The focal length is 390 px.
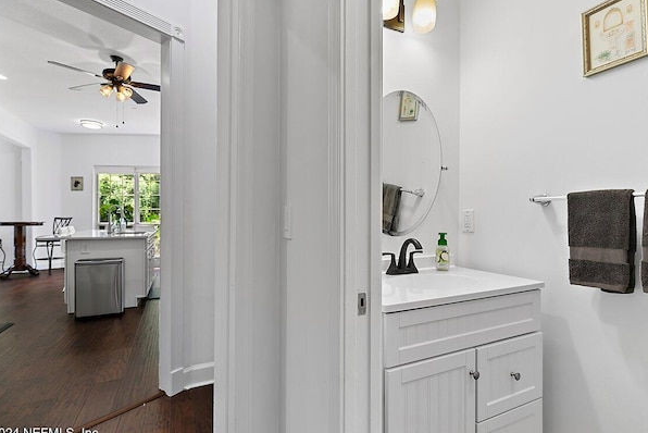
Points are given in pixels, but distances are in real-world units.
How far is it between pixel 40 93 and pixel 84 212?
10.5 feet

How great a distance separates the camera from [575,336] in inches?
65.0

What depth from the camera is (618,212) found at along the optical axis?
1423 mm

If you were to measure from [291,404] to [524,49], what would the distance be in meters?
1.85

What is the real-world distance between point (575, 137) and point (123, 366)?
119 inches

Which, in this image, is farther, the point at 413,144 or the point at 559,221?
the point at 413,144

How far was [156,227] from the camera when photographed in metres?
7.90

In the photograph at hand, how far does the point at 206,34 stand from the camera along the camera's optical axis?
2.45m

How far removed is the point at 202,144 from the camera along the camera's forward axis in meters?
2.42

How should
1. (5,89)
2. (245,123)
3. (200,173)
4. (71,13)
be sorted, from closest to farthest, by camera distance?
(245,123) → (200,173) → (71,13) → (5,89)

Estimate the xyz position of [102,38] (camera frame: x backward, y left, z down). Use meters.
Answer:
(-3.52, 1.98, -1.59)

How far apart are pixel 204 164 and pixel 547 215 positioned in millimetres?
1901

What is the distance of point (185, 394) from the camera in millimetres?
2315

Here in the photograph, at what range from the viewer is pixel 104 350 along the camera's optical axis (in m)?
3.02

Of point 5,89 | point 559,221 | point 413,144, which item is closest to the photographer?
point 559,221

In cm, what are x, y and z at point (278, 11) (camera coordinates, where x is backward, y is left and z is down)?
(-129, 15, -67)

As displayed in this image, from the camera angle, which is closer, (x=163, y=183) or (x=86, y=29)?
(x=163, y=183)

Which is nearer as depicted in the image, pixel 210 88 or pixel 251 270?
pixel 251 270

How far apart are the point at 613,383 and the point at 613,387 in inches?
0.7

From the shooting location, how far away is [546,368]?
1.77m

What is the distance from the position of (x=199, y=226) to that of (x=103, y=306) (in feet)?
7.69

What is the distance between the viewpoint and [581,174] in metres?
1.63

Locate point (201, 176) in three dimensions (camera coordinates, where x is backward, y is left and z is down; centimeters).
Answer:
(-243, 76, -24)
